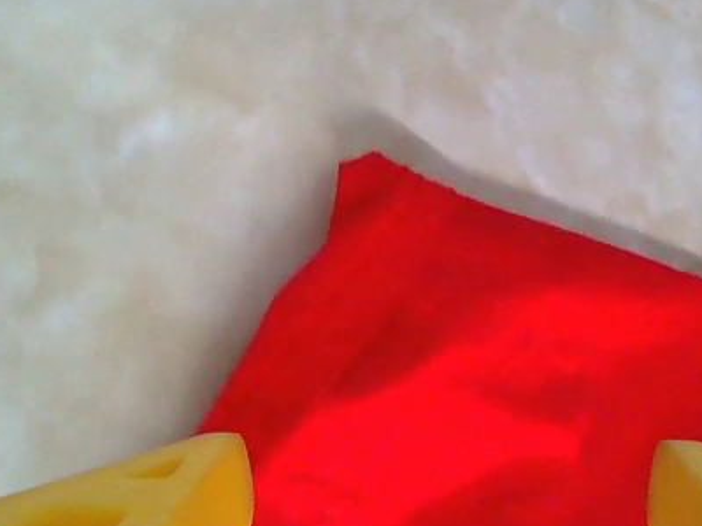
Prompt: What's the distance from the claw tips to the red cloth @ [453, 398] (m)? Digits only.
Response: 0.123

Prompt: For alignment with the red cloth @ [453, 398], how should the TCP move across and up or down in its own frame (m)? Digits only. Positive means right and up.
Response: [0.001, -0.072]

